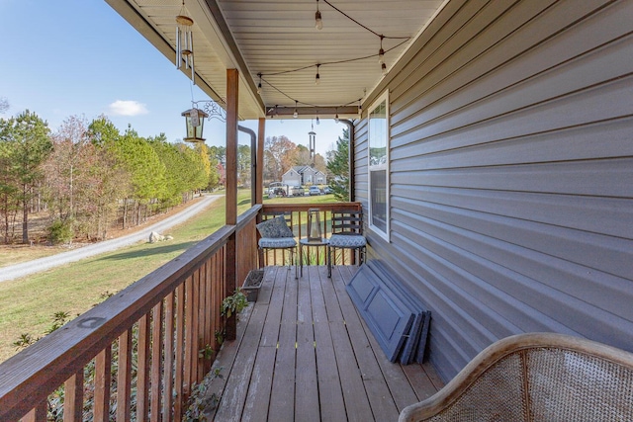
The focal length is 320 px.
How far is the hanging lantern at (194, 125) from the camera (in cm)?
273.2
